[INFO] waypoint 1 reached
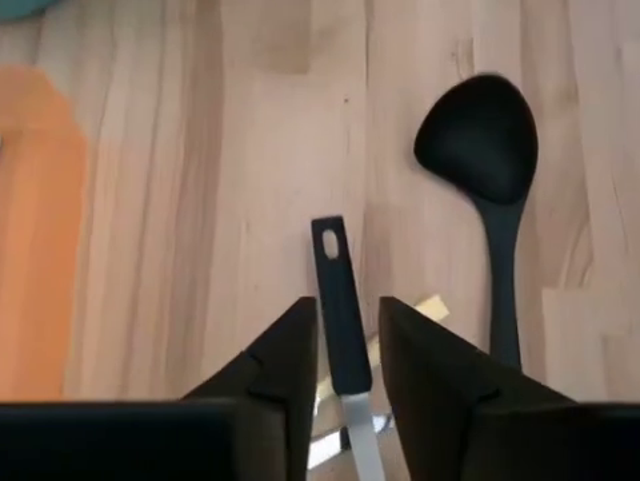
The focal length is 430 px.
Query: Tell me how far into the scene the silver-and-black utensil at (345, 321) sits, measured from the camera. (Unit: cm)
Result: 28.3cm.
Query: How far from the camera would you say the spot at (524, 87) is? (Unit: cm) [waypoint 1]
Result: 36.8cm.
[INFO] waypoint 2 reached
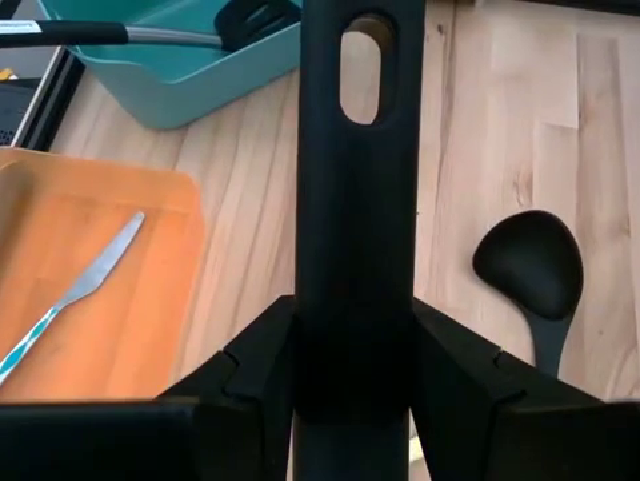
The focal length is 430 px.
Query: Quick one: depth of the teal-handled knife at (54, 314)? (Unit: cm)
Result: 36.5cm.
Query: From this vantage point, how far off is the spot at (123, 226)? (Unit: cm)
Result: 39.9cm.
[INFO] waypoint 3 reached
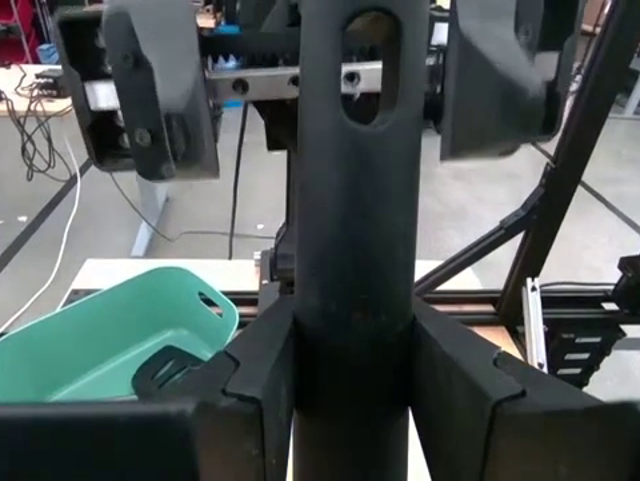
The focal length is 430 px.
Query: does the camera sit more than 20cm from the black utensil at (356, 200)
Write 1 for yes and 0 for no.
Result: 0
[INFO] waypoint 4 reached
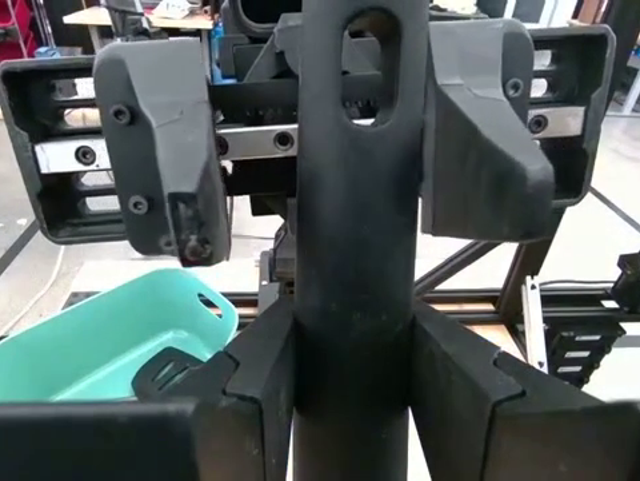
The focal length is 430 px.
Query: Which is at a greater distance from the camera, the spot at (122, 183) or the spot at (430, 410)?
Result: The spot at (122, 183).
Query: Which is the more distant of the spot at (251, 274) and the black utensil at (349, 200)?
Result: The spot at (251, 274).
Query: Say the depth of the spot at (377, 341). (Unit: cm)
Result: 8.5cm.
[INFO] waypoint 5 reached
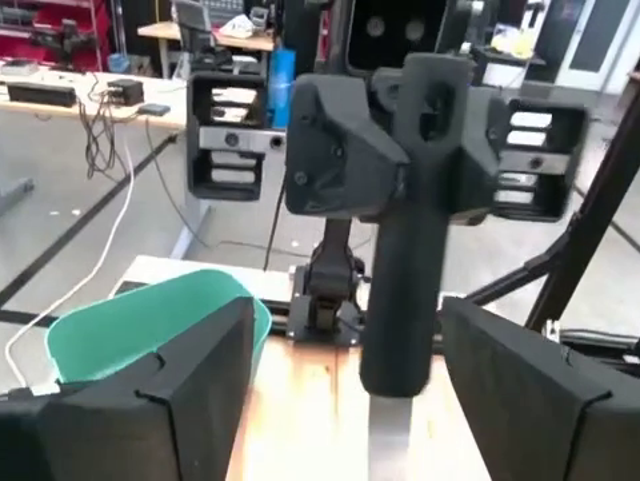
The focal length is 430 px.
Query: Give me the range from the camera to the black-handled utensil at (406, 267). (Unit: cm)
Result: 14.6cm.
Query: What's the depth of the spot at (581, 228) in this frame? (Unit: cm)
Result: 62.5cm.
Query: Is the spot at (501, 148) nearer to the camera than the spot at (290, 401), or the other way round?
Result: The spot at (501, 148).
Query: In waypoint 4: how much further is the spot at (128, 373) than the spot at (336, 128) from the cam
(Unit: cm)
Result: 52.5cm.
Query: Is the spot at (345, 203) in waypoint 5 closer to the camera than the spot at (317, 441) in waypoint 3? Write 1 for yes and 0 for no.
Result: 0
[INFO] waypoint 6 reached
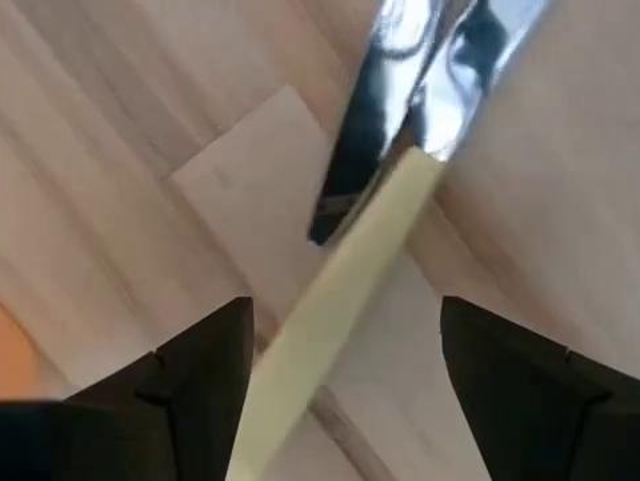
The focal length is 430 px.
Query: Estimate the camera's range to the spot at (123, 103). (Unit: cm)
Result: 11.5cm.
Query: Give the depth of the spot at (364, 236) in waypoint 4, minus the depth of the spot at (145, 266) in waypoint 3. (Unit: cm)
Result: -73.0cm.
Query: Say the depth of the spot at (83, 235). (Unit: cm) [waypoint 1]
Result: 30.2cm.
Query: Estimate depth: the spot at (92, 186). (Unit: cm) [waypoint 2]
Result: 39.0cm.
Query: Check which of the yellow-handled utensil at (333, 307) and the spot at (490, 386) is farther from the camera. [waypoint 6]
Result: The yellow-handled utensil at (333, 307).
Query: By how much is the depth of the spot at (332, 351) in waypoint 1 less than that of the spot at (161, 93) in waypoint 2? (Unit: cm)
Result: 9.1cm.
